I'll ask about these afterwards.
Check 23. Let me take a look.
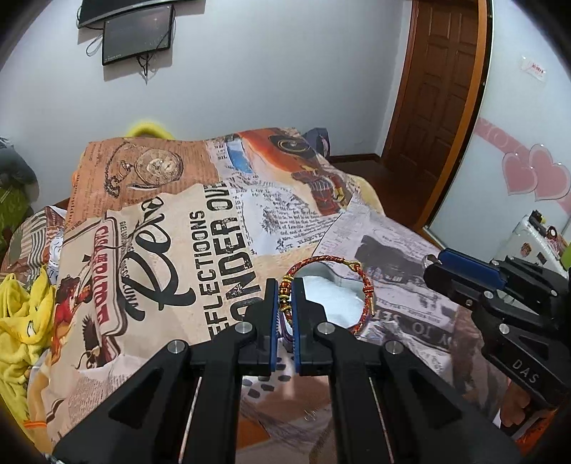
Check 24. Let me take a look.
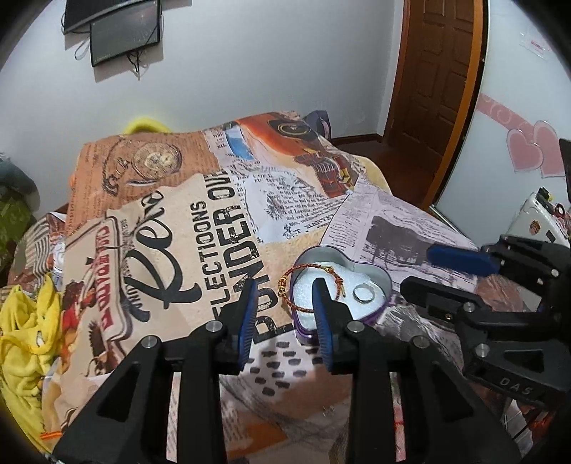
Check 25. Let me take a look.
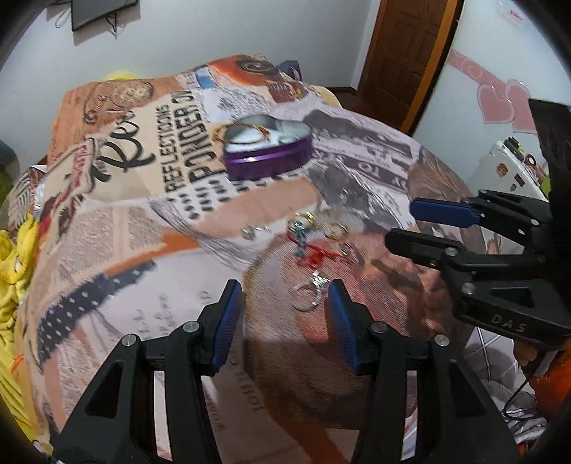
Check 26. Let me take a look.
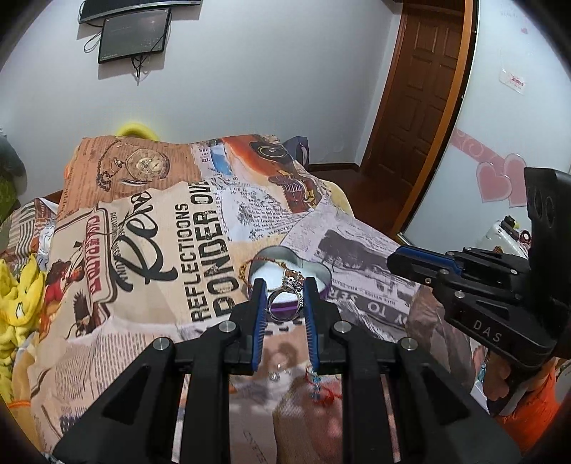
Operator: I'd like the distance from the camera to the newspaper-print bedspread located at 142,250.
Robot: Approx. 26.5 cm.
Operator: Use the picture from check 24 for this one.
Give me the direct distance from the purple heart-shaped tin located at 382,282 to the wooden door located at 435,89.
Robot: Approx. 191.1 cm.
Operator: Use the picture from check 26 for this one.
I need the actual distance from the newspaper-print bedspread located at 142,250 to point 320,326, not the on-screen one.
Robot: Approx. 28.6 cm.
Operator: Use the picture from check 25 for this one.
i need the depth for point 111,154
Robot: Approx. 21.4 cm.
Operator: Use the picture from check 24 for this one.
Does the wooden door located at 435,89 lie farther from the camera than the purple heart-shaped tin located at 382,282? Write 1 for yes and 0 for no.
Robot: 1
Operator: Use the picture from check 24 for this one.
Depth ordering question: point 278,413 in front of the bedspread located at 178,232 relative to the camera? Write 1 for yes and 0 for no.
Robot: 1
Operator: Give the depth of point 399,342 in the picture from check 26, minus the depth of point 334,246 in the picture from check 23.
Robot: -23.6 cm.
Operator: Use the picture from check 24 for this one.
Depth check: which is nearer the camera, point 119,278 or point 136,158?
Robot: Point 119,278.
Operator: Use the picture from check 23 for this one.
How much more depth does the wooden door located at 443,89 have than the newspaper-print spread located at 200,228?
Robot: Approx. 85.6 cm.
